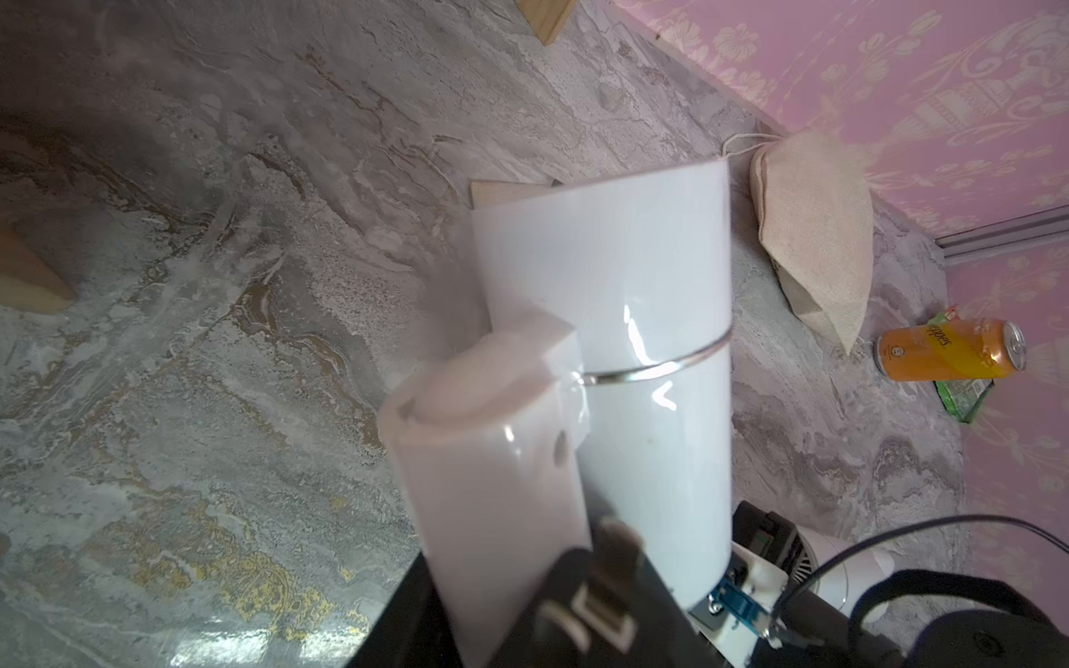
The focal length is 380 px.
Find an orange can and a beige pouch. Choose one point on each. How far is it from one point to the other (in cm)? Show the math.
Orange can: at (955, 349), depth ≈ 43.3 cm
Beige pouch: at (807, 179), depth ≈ 39.5 cm
Gap across the image ≈ 26.2 cm
Depth gap = 43.3 - 39.5 = 3.8 cm
Distance = √(gap across the image² + depth gap²) = √(26.2² + 3.8²) = 26.5 cm
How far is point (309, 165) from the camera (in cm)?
25.1
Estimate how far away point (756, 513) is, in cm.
22.7
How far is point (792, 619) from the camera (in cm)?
19.7
